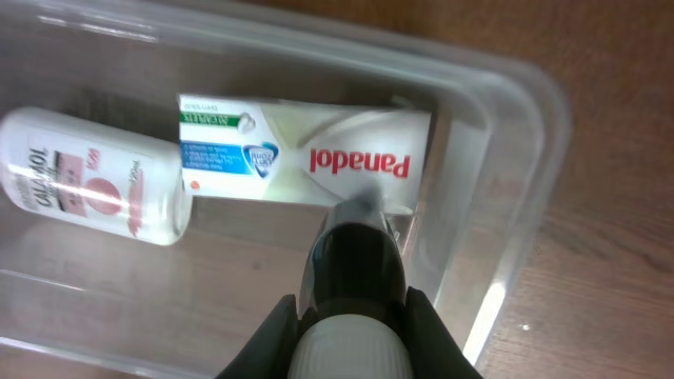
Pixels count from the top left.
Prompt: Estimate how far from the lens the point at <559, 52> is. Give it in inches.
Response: 6.9 in.

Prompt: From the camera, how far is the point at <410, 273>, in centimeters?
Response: Roughly 21.9 cm from the viewpoint.

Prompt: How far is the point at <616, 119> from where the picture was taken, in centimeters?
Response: Maybe 18.1 cm.

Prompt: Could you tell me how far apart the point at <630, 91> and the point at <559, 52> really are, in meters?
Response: Roughly 0.043 m in a straight line.

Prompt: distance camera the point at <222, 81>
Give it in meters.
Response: About 0.194 m.

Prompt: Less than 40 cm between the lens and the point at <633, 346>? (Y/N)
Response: Y.

